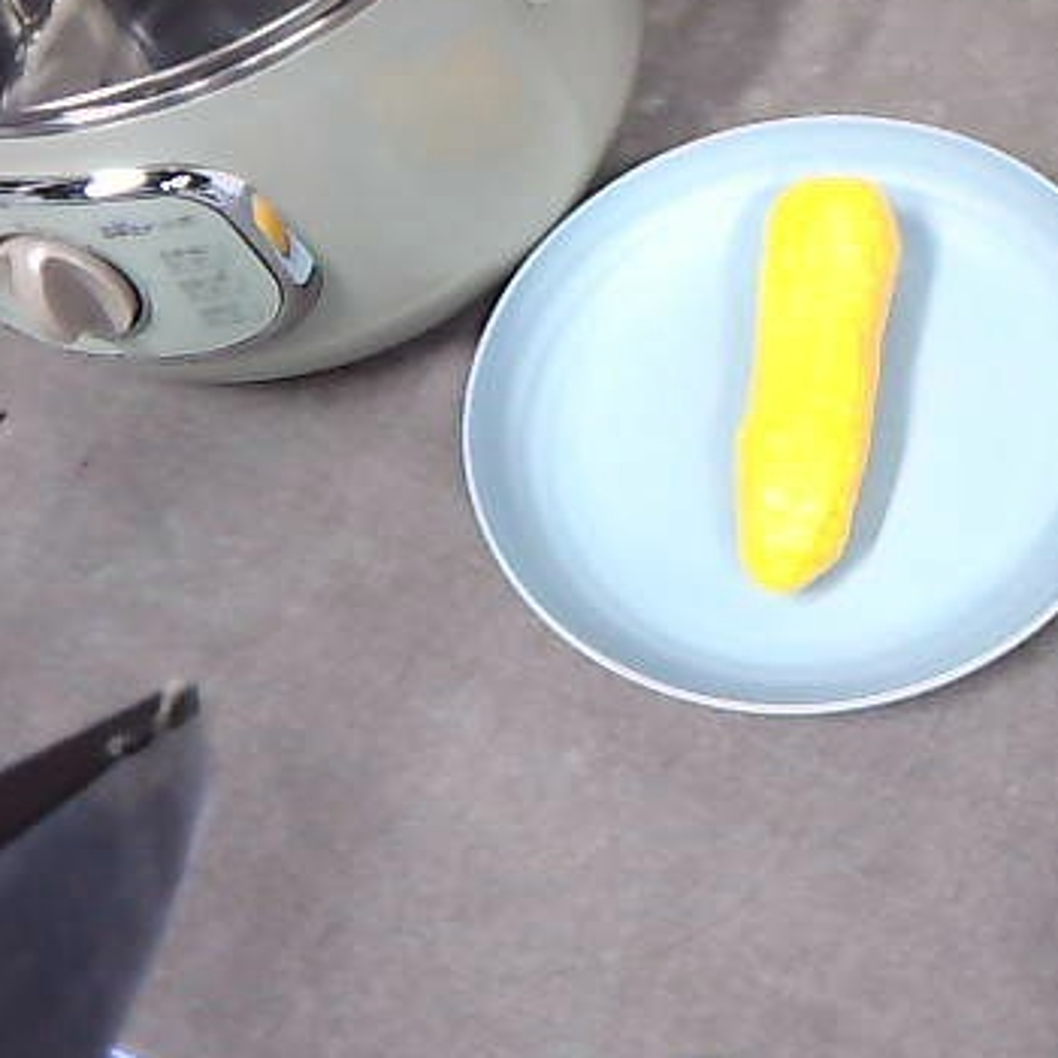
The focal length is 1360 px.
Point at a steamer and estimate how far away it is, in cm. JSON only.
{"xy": [306, 101], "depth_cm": 34.8}
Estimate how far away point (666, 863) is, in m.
0.35
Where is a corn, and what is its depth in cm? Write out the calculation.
Pixel: (814, 379)
Edges: (751, 375), (876, 393)
Apparent size = √((876 - 751)² + (393 - 375)²) = 126 px
Actual size ≈ 3.6 cm
Distance from the camera = focal length · actual size / apparent size = 1360 · 3.6 / 126 = 38.9 cm
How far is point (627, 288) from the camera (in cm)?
43.7
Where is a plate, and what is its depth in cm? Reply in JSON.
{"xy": [1032, 391], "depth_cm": 39.7}
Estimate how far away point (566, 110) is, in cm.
41.3
